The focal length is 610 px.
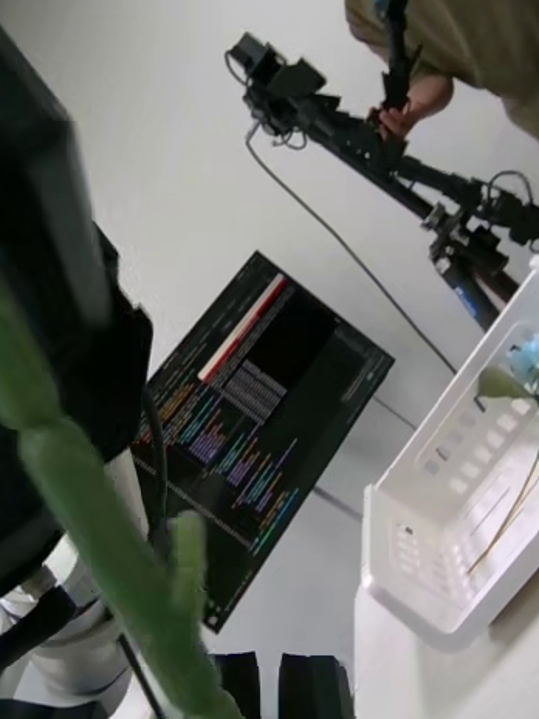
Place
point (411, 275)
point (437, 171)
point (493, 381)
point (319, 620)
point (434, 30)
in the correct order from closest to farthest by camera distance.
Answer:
1. point (493, 381)
2. point (437, 171)
3. point (434, 30)
4. point (411, 275)
5. point (319, 620)

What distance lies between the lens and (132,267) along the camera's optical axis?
239.2cm

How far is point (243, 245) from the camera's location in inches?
91.13

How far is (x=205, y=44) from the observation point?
2.201m

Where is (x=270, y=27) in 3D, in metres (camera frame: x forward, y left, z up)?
(2.153, -0.003, 1.170)

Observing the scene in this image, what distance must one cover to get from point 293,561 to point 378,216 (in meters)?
1.397

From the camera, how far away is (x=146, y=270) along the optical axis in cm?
238.6

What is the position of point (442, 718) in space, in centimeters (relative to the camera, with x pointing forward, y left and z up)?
(54.4, -15.6, -32.5)

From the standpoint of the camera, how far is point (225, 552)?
186.6 centimetres

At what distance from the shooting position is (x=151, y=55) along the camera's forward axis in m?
2.241

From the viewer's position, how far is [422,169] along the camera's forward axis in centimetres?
93.8

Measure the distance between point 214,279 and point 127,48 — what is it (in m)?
0.906

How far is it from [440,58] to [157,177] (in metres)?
1.265

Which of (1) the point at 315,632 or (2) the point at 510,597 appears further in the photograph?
(1) the point at 315,632

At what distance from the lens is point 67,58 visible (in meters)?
2.296

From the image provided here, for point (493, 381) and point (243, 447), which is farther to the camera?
point (243, 447)

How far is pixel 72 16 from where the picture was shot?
2.261m

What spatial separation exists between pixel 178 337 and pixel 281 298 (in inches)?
19.29

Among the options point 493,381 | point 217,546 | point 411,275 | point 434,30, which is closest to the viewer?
point 493,381

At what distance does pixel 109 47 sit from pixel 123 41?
5.9 centimetres

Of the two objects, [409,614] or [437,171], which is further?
[437,171]

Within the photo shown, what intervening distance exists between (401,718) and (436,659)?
6.8cm

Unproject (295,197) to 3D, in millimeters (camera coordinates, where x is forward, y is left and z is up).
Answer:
(2210, -92, 583)
